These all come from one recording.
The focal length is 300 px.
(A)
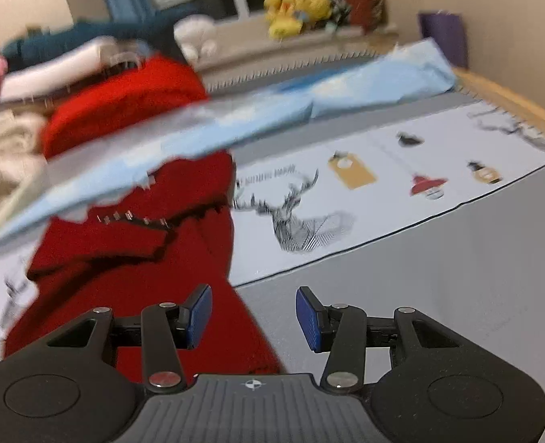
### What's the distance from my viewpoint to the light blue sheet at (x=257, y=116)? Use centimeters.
80.3

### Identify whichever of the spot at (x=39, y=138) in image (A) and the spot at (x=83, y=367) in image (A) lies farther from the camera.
spot at (x=39, y=138) in image (A)

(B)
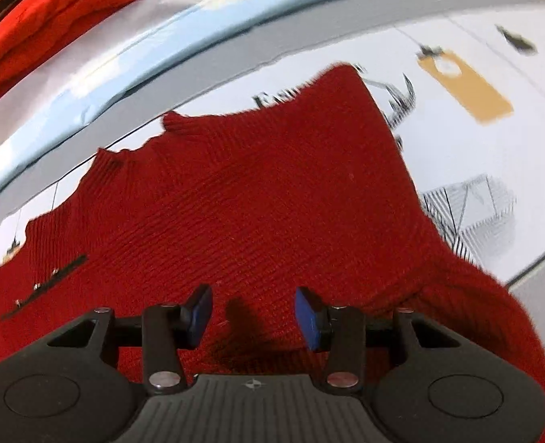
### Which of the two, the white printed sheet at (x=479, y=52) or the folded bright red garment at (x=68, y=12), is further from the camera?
folded bright red garment

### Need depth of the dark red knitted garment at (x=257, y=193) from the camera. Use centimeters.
22.3

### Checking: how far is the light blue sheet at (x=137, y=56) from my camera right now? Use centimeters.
43.3

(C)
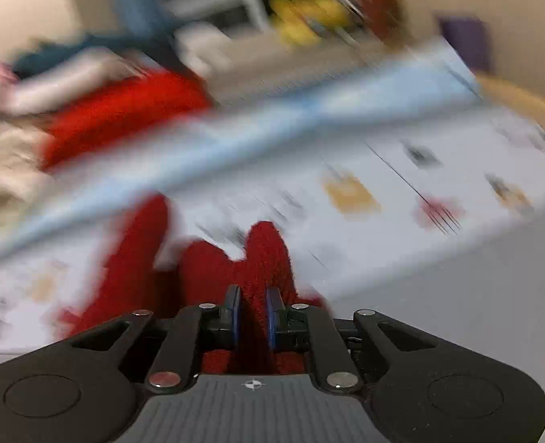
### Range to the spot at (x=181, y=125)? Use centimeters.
79.3

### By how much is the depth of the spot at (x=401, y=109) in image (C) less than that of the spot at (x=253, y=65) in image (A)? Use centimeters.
59.1

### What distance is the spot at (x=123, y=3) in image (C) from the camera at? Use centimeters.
135.6

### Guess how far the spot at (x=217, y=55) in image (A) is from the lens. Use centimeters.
123.8

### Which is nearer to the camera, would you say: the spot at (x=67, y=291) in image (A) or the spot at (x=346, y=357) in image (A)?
spot at (x=346, y=357) in image (A)

